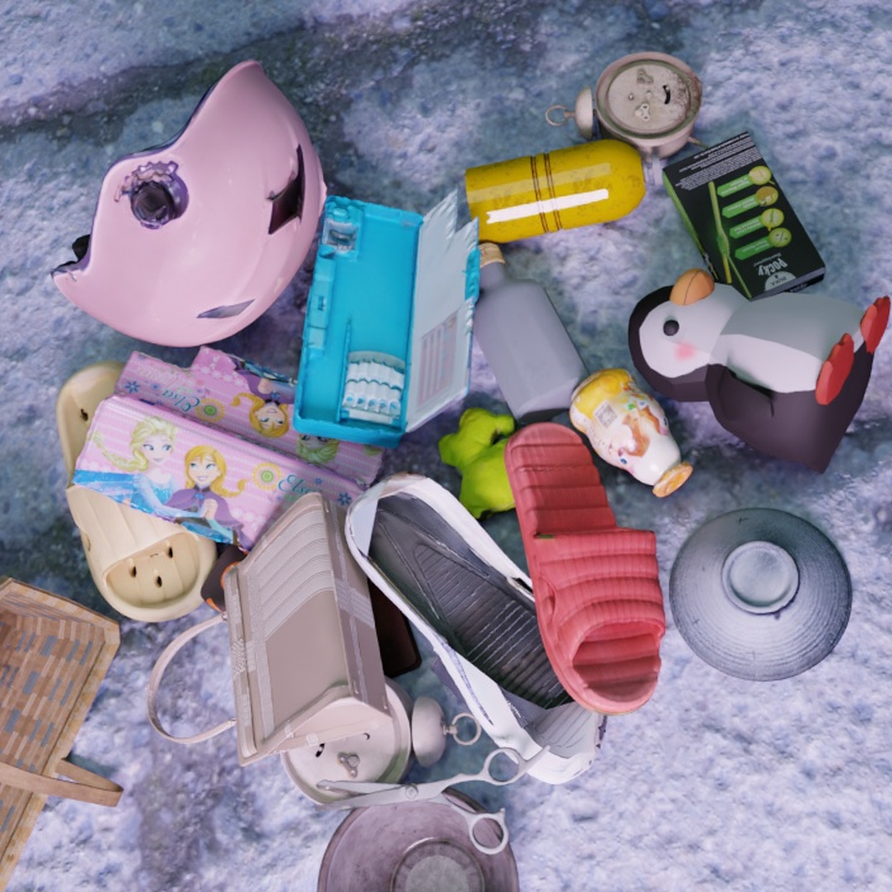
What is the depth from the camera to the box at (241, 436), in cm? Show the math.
Edges: (103, 400), (354, 499)
Physical span parallel to the image plane ≈ 21.9 cm
Span in the image = √((354 - 103)² + (499 - 400)²) = 270 px
Focal length ≈ 1160 px
Distance from the camera = focal length · physical span / span in the image = 1160 · 21.9 / 270 = 94.1 cm
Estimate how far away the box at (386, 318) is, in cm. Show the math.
Edges: (404, 210), (375, 444)
Physical span parallel to the image plane ≈ 20.0 cm
Span in the image = √((404 - 375)² + (444 - 210)²) = 236 px
Distance from the camera = focal length · physical span / span in the image = 1160 · 20.0 / 236 = 98.3 cm
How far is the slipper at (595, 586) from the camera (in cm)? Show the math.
Edges: (562, 425), (619, 715)
Physical span parallel to the image plane ≈ 22.4 cm
Span in the image = √((619 - 562)² + (715 - 425)²) = 296 px
Distance from the camera = focal length · physical span / span in the image = 1160 · 22.4 / 296 = 87.8 cm
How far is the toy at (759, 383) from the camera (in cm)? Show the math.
Edges: (630, 315), (867, 388)
Physical span parallel to the image plane ≈ 19.4 cm
Span in the image = √((867 - 630)² + (388 - 315)²) = 248 px
Distance from the camera = focal length · physical span / span in the image = 1160 · 19.4 / 248 = 90.7 cm
